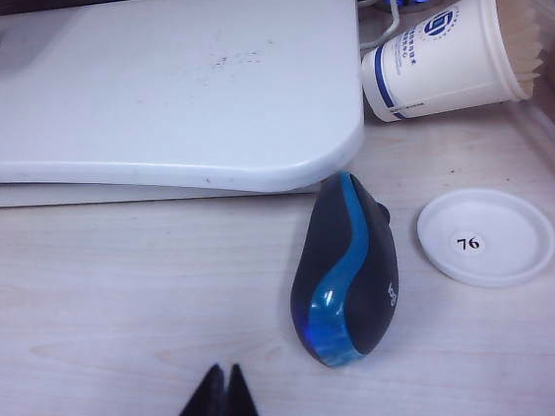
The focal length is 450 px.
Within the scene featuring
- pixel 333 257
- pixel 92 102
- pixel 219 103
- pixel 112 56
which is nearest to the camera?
pixel 333 257

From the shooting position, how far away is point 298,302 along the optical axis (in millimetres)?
192

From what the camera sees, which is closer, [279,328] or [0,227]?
[279,328]

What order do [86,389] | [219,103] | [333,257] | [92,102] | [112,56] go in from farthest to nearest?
[112,56], [92,102], [219,103], [86,389], [333,257]

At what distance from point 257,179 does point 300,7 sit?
20.9 centimetres

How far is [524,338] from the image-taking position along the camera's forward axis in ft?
0.688

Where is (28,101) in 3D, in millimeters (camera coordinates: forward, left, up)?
(336, 189, 81)

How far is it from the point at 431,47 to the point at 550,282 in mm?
150

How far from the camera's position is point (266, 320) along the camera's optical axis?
0.780 ft

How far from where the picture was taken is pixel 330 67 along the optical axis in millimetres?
302

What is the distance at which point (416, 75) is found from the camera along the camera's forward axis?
0.931 ft

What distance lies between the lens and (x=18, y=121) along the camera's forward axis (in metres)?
0.318

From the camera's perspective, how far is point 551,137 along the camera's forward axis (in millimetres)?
293

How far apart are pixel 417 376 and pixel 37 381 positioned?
0.190 m

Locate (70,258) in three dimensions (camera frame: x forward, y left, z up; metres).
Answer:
(0.290, 0.134, -0.033)

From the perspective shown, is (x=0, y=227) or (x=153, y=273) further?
(x=0, y=227)

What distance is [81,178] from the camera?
0.274m

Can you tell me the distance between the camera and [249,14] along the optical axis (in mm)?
384

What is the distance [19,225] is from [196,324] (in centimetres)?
16.9

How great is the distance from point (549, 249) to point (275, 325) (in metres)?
0.146

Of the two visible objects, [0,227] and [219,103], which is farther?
[0,227]

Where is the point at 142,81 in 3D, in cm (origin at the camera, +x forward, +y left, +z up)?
(33.0, 10.1, 9.4)

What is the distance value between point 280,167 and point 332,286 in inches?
3.09
